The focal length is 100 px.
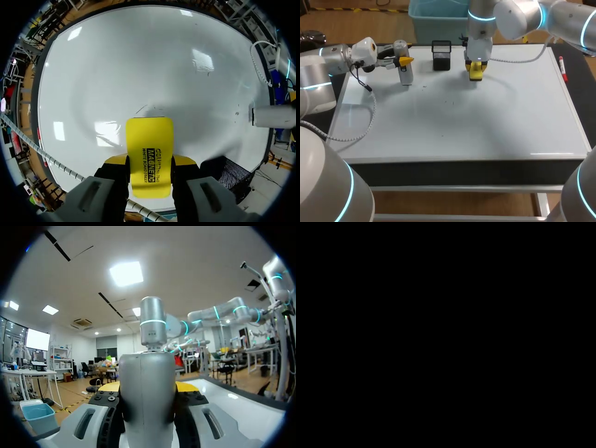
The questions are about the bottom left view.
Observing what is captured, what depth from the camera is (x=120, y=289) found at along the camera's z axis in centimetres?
212.7

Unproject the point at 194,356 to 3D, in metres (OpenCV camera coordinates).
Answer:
(2.329, 0.846, 4.698)

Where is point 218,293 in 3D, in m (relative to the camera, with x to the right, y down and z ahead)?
(2.161, -1.485, 2.256)

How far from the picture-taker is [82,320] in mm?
3299

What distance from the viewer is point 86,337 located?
487.5 cm

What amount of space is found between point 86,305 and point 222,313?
3217mm

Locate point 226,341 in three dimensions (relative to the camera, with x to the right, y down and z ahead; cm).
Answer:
(394.5, 7.2, 396.4)

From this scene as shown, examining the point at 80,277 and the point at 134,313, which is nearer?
the point at 80,277

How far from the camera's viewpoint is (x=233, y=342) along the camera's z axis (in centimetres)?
378.0

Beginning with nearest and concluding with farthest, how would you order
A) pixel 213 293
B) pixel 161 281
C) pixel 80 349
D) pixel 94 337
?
pixel 161 281 < pixel 213 293 < pixel 80 349 < pixel 94 337

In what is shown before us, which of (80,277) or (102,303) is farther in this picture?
(102,303)

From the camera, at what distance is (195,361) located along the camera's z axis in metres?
4.605

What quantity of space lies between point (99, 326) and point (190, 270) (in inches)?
169.73

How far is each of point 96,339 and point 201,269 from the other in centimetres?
599.2

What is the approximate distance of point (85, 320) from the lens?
132.07 inches

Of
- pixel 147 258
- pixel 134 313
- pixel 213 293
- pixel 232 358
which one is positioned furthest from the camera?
pixel 134 313

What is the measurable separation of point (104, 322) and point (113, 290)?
214.0 cm

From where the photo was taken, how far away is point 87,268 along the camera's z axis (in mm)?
1220

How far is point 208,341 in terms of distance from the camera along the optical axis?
6.219 feet

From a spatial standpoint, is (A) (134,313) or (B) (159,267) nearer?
(B) (159,267)

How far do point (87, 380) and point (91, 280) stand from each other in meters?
3.980

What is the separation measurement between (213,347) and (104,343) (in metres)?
6.338

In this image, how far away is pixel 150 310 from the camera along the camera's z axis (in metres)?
0.343
